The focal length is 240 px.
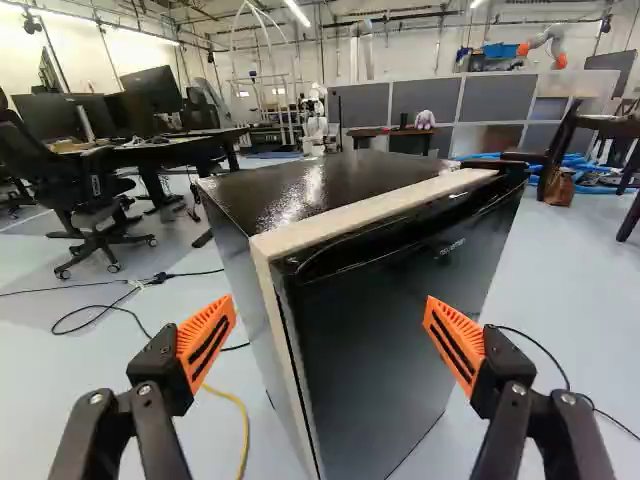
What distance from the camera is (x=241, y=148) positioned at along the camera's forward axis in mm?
5768

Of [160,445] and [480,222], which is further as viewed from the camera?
[480,222]

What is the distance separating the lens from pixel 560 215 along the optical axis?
210.9cm

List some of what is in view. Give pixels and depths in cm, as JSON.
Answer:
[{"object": "fridge", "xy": [374, 346], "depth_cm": 31.0}]

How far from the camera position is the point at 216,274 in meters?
1.593

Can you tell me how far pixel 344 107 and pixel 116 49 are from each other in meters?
4.927

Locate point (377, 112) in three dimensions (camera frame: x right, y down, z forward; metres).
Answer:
(0.614, -1.773, 3.081)

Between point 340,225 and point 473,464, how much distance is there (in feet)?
2.846

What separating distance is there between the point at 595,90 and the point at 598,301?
127.34 inches

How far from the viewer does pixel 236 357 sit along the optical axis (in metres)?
1.026

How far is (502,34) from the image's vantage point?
17.791ft

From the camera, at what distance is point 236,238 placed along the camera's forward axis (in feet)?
0.969

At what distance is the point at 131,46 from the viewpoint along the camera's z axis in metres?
4.585

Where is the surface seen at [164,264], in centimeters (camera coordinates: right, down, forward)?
(-121.1, 11.0, 173.9)

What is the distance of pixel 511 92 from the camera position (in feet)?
9.482

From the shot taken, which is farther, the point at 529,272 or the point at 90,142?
the point at 90,142

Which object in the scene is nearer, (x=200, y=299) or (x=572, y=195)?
(x=200, y=299)

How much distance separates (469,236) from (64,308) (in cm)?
206.2
